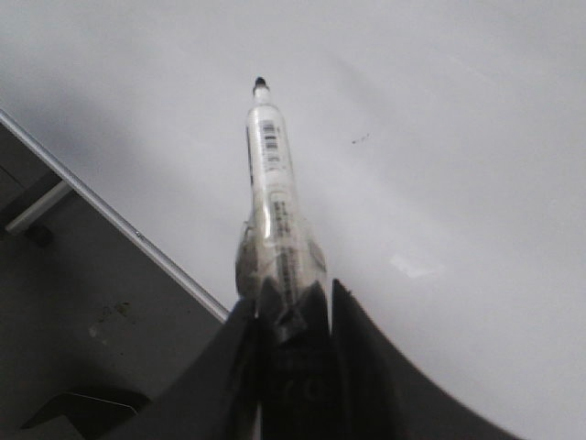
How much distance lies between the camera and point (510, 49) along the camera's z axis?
0.215 m

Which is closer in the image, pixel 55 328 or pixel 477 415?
pixel 477 415

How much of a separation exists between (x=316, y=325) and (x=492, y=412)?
0.804 feet

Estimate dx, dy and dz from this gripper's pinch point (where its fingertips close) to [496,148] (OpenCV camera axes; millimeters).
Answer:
(103, -63, 115)

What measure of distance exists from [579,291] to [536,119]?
0.091 meters

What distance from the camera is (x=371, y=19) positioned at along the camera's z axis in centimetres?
24.7

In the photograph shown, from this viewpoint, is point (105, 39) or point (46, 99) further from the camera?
point (46, 99)

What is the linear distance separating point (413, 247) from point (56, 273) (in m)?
1.141

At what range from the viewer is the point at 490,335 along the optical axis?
0.267 meters

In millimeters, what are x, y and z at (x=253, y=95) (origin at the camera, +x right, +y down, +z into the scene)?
(-25, -78, 310)

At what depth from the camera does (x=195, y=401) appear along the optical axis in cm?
7.1

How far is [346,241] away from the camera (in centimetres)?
30.4

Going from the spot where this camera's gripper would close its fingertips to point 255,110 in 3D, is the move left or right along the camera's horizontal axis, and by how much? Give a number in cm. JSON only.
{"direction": "left", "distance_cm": 2.0}

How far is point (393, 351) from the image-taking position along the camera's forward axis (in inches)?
3.38

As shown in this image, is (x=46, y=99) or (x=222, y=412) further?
(x=46, y=99)

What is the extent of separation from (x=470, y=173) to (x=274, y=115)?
0.365 feet

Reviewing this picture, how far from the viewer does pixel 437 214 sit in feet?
0.857

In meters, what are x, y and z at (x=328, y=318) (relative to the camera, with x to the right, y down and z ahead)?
(0.008, 0.024, 0.100)

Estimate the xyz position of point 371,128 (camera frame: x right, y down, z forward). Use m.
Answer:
(0.048, -0.048, 0.268)

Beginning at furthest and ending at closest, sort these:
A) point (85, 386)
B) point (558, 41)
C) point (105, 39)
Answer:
point (85, 386)
point (105, 39)
point (558, 41)

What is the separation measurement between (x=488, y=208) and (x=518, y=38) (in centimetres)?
8.5

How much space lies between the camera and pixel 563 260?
0.758 ft

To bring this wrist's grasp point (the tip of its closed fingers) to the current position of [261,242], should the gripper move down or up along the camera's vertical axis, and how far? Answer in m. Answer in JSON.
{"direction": "up", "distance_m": 0.024}

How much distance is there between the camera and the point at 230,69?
12.33 inches

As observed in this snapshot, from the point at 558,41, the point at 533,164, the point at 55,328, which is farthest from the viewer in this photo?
the point at 55,328

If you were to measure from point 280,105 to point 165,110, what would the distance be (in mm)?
115

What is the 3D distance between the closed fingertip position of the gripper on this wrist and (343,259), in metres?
0.198
